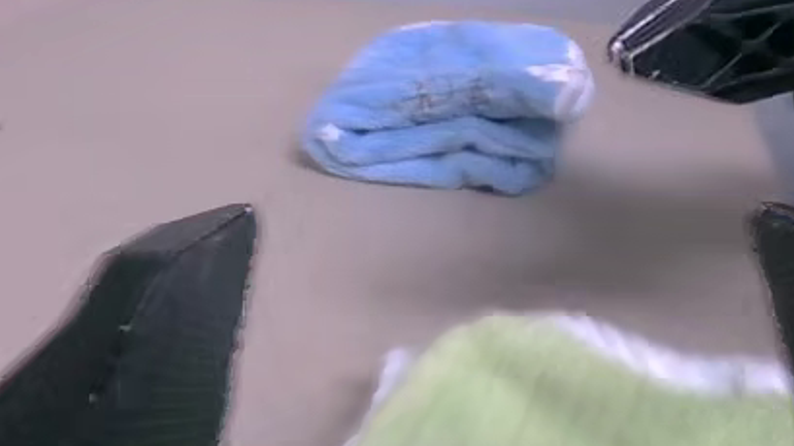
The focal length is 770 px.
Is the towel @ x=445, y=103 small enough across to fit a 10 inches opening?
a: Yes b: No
a: Yes
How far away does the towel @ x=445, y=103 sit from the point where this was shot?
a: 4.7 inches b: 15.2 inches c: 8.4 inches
b: 15.2 inches
